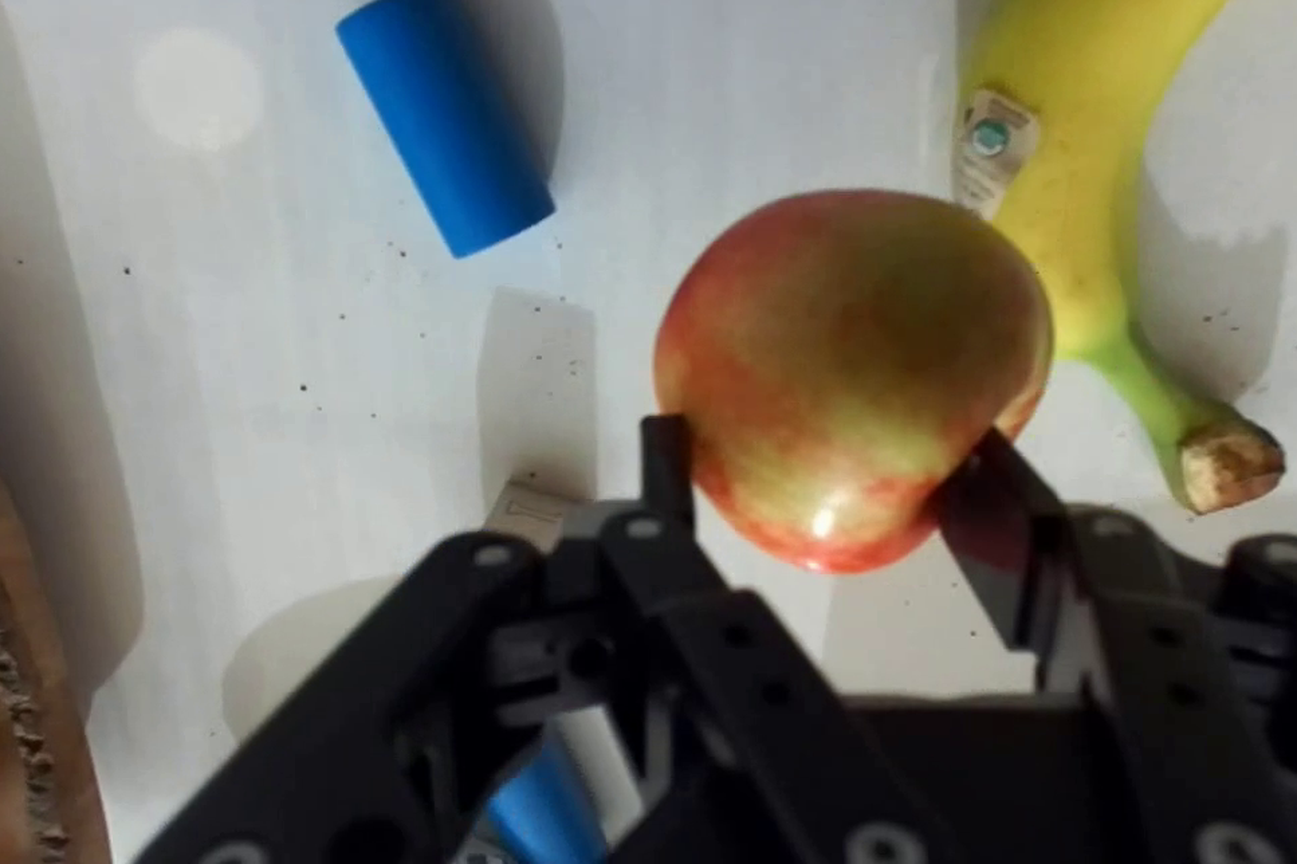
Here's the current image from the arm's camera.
Going by the picture, should the smooth blue cylinder at pixel (409, 40) be shifted right or left to make it less off-centre? Answer: right
If the smooth blue cylinder at pixel (409, 40) were nudged slightly rightward in the image, would it get farther sideways from the red-and-yellow apple at pixel (857, 322)? Answer: no
Tapping the red-and-yellow apple at pixel (857, 322) on its left edge sends it which way, toward the centre or away from the centre of the image? Answer: away from the centre
